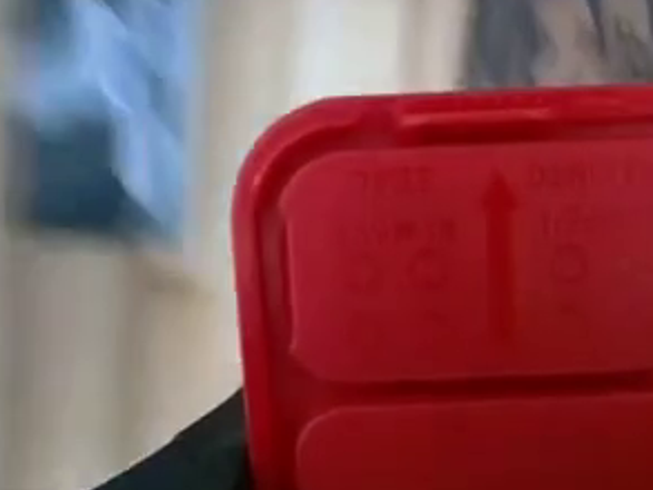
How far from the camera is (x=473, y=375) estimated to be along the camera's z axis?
2.47 inches

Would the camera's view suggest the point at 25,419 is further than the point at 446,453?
Yes

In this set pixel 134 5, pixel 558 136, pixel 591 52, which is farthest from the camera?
pixel 134 5

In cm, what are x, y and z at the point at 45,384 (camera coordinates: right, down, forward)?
(-11.5, 5.8, 30.9)

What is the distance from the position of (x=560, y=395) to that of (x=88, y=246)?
0.270 meters

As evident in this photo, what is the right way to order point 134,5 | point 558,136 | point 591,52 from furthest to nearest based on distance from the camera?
point 134,5 > point 591,52 > point 558,136

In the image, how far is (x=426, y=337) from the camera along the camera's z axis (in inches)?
2.48

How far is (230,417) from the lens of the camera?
82mm

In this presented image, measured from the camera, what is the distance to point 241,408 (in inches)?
3.27

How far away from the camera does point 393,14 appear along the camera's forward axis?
0.287 metres

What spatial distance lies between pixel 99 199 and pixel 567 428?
0.869 ft

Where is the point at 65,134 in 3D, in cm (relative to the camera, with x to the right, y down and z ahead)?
(-10.2, -4.4, 30.0)

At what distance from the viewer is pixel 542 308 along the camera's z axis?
0.062m

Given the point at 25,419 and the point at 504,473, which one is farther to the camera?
the point at 25,419

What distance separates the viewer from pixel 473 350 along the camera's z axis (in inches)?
2.47

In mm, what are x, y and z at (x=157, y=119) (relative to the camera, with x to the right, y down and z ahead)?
(-66, -50, 296)

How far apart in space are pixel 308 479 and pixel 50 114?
0.269 m

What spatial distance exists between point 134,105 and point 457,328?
10.09 inches

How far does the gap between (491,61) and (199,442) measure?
232 millimetres

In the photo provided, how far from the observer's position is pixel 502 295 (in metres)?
0.062

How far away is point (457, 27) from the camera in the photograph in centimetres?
28.2

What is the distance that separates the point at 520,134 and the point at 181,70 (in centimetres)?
25.4
